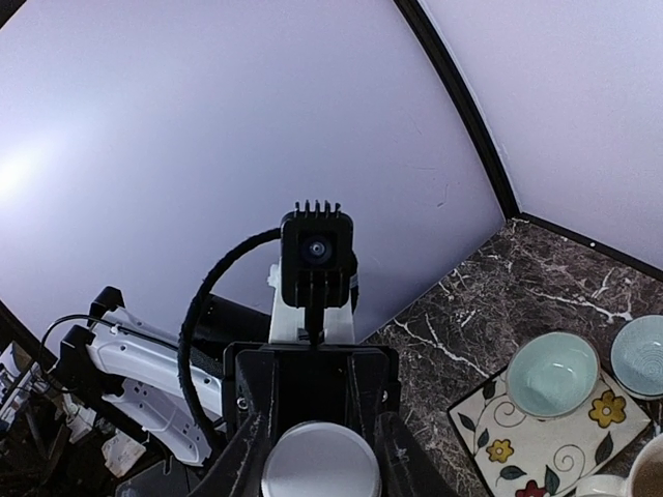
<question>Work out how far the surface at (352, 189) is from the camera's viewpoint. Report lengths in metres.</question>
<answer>0.648m</answer>
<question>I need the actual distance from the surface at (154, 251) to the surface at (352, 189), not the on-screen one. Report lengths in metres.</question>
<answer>0.378m</answer>
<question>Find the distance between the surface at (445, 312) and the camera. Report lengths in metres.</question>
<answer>0.625m</answer>
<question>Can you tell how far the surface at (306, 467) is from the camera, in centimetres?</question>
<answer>7.7cm</answer>
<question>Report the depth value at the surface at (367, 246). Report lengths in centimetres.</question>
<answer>69.1cm</answer>
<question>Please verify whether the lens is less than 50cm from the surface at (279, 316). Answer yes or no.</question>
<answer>Yes</answer>
